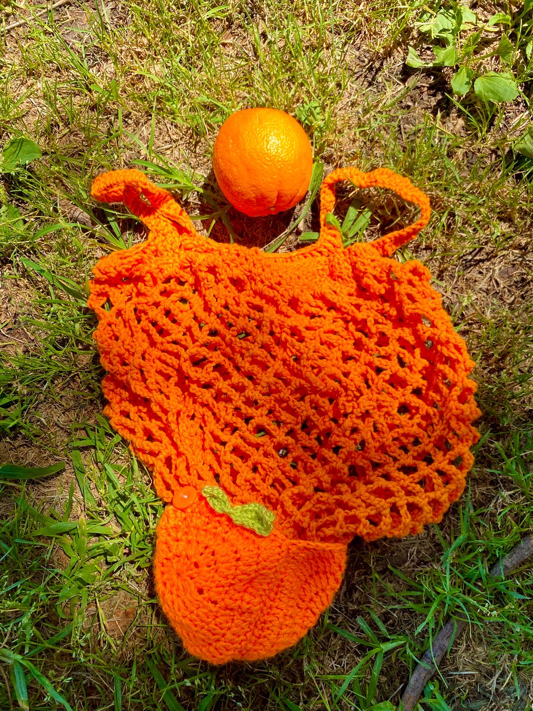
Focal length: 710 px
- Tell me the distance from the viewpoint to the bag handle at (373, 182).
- It's roughly 21.4 inches from the lens.
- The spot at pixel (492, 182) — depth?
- It's 22.9 inches away.
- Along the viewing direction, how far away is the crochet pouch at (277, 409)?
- 21.0 inches, roughly.
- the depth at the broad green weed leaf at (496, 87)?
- About 22.5 inches.
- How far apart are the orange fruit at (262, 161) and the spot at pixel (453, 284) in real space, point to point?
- About 7.5 inches, straight-line.
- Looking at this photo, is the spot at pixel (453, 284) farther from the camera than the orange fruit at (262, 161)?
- yep
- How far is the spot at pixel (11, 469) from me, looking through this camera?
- Roughly 22.0 inches.
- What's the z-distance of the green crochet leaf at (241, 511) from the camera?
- That's 20.1 inches.
